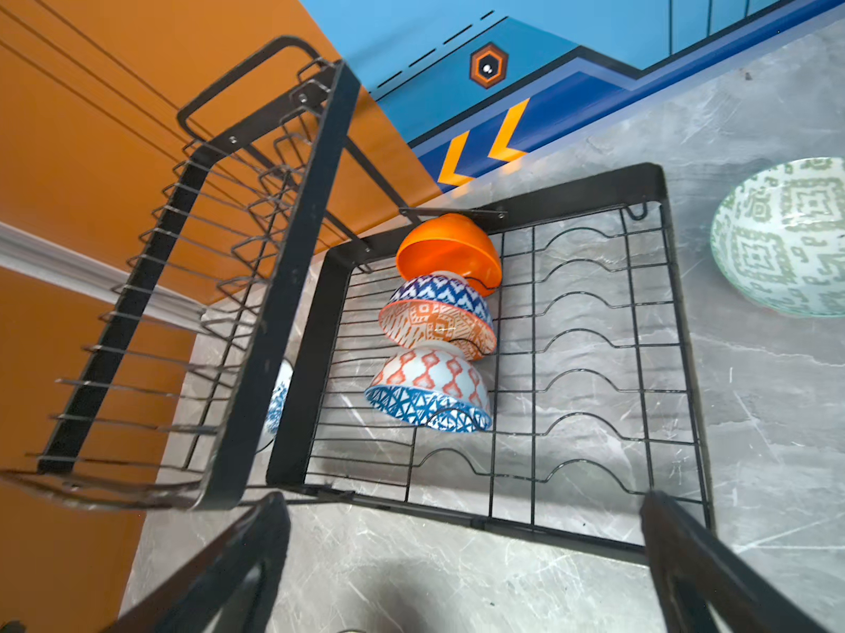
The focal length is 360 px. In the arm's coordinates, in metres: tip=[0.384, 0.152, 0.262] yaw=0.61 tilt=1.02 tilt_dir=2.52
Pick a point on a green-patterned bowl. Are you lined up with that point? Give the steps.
Green-patterned bowl: at (829, 236)
Going straight down, the gripper lands at: (605, 500)
Offset right in the image ≈ 0.199 m
Offset up in the image ≈ 0.172 m
Image right, in the arm's axes = (cos(yaw), sin(yaw)) = (cos(0.61), sin(0.61)) = (0.820, 0.573)
Image up, in the arm's axes = (-sin(yaw), cos(yaw)) = (-0.573, 0.820)
Move = offset right * image right + offset up * image up = 0.199 * (0.820, 0.573) + 0.172 * (-0.573, 0.820) = (0.065, 0.255) m
New position = tip + move = (0.384, 0.152) + (0.065, 0.255) = (0.449, 0.407) m
Distance to move = sqrt(0.065^2 + 0.255^2) = 0.263 m
Lined up (within 0.02 m)? 0.263 >= 0.02, so no
